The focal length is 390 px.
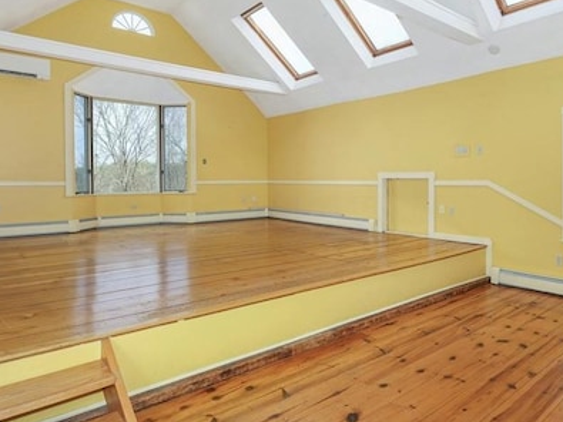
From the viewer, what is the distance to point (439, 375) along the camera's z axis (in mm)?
2344

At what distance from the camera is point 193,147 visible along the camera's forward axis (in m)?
7.82

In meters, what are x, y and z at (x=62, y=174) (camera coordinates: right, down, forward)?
(-3.35, -0.60, 6.55)

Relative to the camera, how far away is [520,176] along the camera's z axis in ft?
13.4

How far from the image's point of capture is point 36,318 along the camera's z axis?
8.51 ft

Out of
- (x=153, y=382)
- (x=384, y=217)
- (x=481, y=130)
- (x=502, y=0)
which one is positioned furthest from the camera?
(x=384, y=217)

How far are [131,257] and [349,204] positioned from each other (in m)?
3.53

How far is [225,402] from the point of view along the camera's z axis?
2.23 metres

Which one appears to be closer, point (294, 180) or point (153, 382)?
point (153, 382)

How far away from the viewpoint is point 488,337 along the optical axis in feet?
9.41

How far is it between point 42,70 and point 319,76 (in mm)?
4196

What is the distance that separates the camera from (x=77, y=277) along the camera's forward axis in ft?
12.1

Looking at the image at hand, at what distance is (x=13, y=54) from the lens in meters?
5.95

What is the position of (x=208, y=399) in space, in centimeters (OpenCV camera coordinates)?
(-37, 101, 228)

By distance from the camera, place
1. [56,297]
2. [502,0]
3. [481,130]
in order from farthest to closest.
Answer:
[481,130] → [502,0] → [56,297]

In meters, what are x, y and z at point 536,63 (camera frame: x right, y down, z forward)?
(2.81, -1.62, 3.86)

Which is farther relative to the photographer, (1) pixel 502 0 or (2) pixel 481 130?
(2) pixel 481 130

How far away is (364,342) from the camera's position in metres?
2.91

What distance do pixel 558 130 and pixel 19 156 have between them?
7160mm

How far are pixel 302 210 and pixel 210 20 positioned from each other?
3.83 metres

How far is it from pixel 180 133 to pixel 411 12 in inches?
218

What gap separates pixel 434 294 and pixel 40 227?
18.9ft

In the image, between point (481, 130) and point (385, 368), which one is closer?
point (385, 368)
